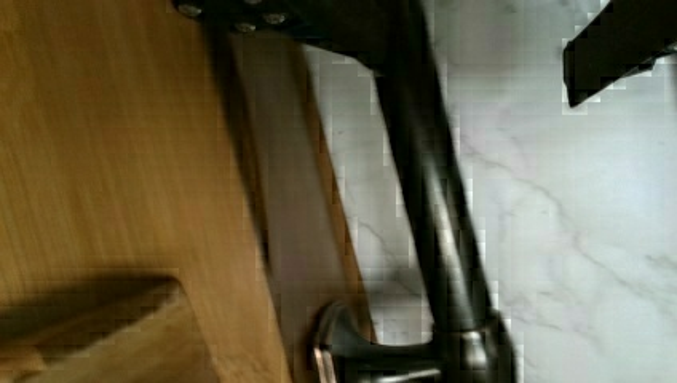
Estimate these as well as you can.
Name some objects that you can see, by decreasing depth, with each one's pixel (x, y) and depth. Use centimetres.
1. black metal pole: [407, 88]; 15.8 cm
2. brown wooden cabinet: [118, 149]; 12.9 cm

